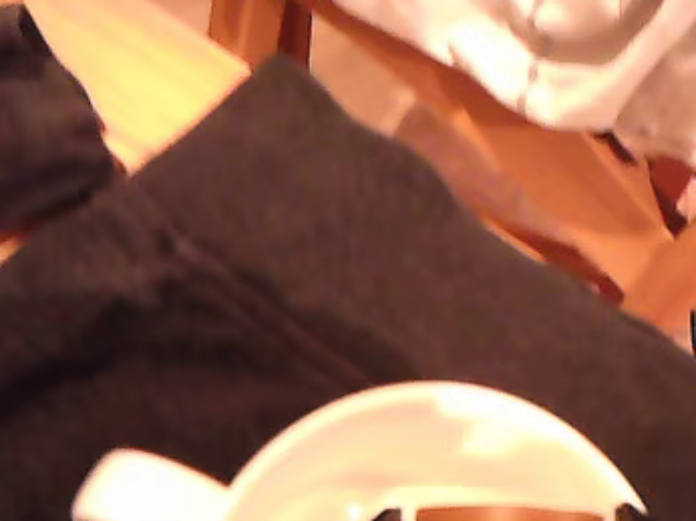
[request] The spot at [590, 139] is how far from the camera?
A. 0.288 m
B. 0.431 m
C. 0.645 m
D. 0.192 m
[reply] B
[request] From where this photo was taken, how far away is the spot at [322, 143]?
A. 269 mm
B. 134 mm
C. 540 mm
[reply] A
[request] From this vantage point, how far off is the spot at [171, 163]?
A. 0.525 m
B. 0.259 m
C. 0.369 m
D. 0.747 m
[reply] B
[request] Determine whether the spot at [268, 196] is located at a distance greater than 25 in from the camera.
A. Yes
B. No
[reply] B
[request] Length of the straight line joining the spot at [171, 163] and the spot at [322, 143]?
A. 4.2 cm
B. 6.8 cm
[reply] A
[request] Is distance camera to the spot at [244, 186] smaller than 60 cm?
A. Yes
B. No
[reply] A
